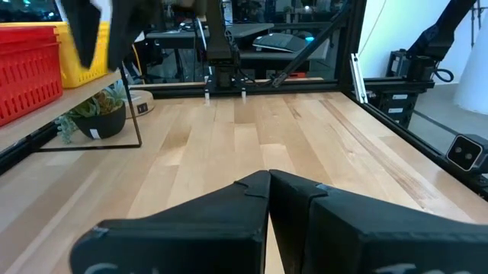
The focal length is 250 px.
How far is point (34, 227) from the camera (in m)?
0.30
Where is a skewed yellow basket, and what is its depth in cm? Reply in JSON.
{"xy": [77, 75], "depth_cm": 30.8}
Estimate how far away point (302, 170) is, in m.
0.40
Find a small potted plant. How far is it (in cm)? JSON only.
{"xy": [97, 116], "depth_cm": 48.9}
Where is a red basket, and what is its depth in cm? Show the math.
Pixel: (31, 88)
Edge pixels: (31, 27), (31, 111)
Size in pixels = 111 − 27 = 84 px
Actual size ≈ 8.0 cm
Depth = focal length × actual size / size in pixels = 250 × 8.0 / 84 = 23.8 cm
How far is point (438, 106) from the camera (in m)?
3.25
